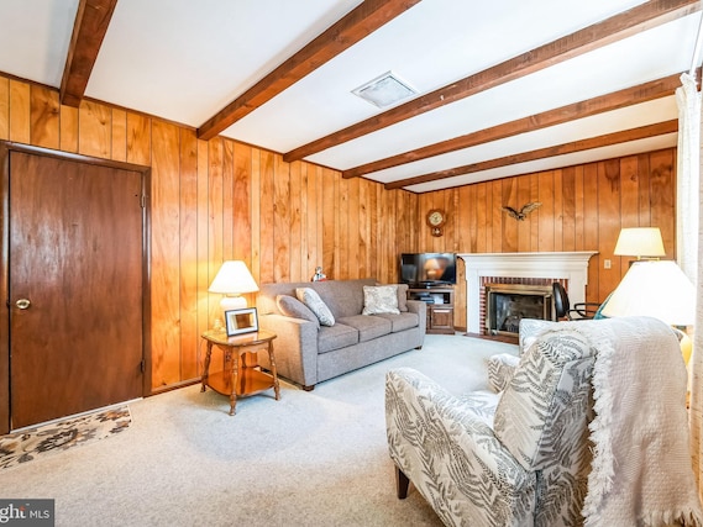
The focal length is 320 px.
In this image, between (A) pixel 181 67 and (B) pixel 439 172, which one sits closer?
(A) pixel 181 67

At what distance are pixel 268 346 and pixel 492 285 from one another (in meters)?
3.66

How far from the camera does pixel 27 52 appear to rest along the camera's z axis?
83.1 inches

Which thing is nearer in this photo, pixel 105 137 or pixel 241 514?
pixel 241 514

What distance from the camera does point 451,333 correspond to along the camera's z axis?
504 centimetres

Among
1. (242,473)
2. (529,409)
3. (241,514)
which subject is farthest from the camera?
(242,473)

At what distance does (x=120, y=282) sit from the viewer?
2.80 meters

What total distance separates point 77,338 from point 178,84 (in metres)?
2.13

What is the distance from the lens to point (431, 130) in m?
3.17

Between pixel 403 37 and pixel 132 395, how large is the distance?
3.45m

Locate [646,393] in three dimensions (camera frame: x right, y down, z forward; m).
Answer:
(0.89, 0.39, 0.92)

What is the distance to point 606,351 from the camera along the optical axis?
86cm

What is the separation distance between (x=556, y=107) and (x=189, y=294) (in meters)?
3.75

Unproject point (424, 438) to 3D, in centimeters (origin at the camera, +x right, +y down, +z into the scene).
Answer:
(30, 72, 129)

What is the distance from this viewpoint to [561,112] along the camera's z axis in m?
2.65

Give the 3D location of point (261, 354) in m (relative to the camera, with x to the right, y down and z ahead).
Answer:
(-0.96, 0.98, 3.45)

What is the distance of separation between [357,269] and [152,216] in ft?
9.16

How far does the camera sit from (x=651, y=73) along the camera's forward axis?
2.15m

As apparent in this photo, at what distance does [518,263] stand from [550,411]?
4302 mm

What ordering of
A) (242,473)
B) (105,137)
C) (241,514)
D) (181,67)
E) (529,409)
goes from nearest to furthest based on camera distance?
(529,409) → (241,514) → (242,473) → (181,67) → (105,137)

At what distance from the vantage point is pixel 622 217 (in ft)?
12.7

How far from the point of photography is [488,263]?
4.99 metres

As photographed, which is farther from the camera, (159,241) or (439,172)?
(439,172)
